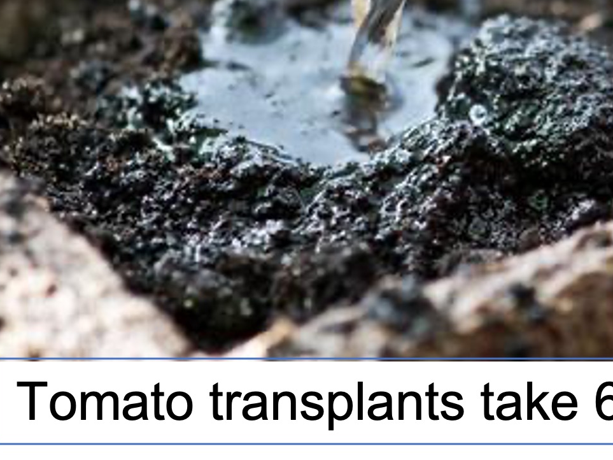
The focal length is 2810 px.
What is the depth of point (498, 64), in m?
0.189
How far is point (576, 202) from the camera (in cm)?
18.3
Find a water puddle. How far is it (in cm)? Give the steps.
Pixel: (306, 78)
Opposite edges: (187, 75), (437, 83)
Span in the image = √((437 − 187)² + (83 − 75)²) = 250 px
Actual span ≈ 1.8 cm
Depth = focal length × actual span ÷ span in the image = 2810 × 1.8 ÷ 250 = 20.2 cm
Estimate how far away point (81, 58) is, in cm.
20.5
